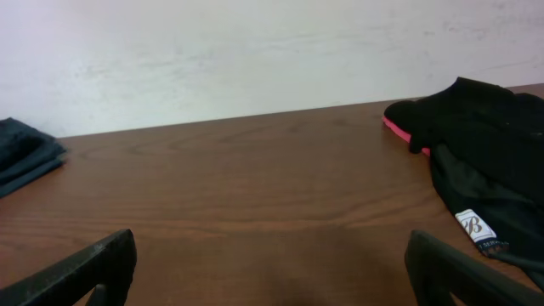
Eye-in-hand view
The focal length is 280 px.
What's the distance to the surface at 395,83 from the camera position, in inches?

22.4

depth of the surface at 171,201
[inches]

15.5

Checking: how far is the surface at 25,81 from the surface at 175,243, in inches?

22.4

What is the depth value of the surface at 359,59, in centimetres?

54.5

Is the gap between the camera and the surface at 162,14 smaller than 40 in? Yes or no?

Yes.

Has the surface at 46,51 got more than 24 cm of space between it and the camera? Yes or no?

Yes.

